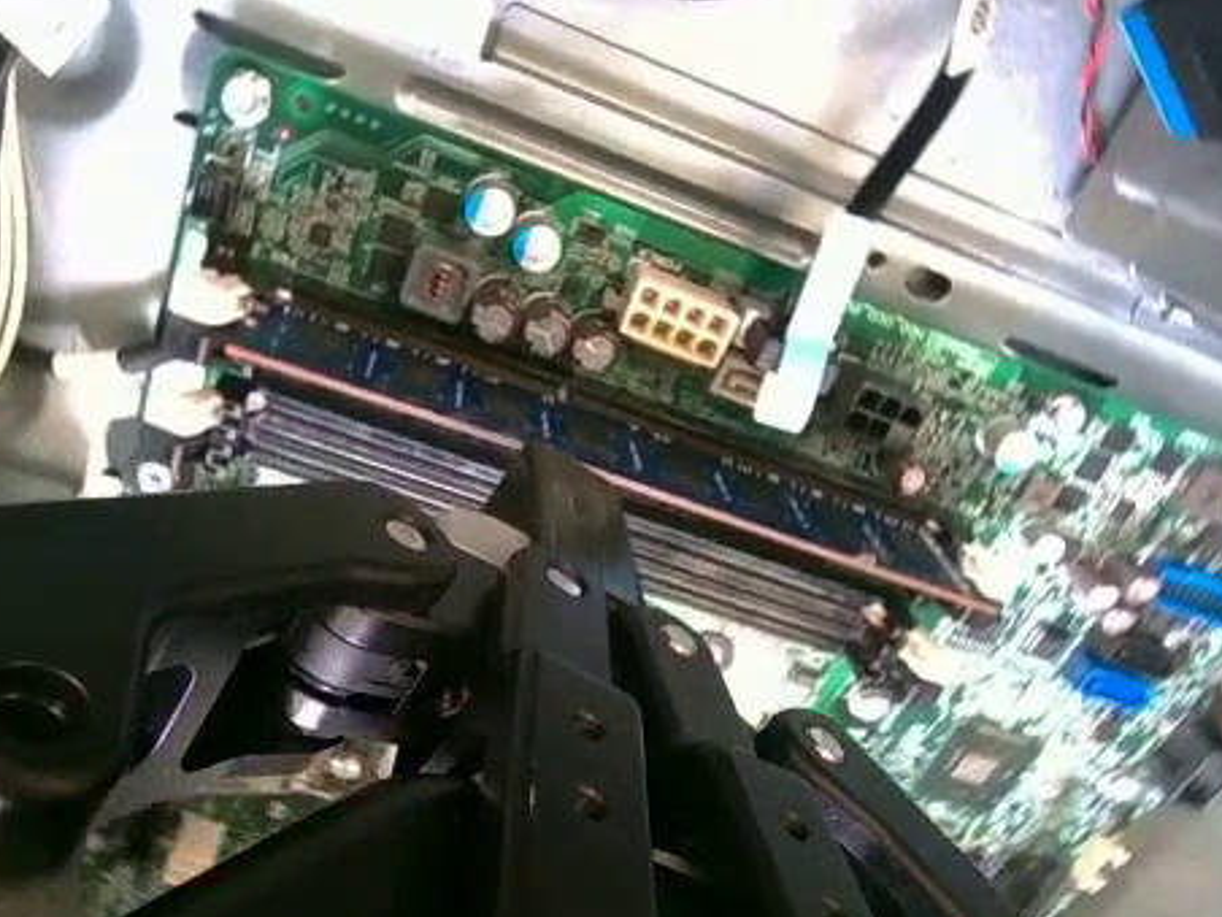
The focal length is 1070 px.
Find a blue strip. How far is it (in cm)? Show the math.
Position in the image: (1153, 66)
Edge pixels: (1127, 9), (1187, 140)
Apparent size = √((1187 - 1127)² + (140 - 9)²) = 144 px
True size ≈ 2.1 cm
Distance from the camera = focal length × true size / apparent size = 1070 × 2.1 / 144 = 15.6 cm
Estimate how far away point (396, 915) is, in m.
0.073
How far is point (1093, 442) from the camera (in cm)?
20.5
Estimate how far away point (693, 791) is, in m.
0.097
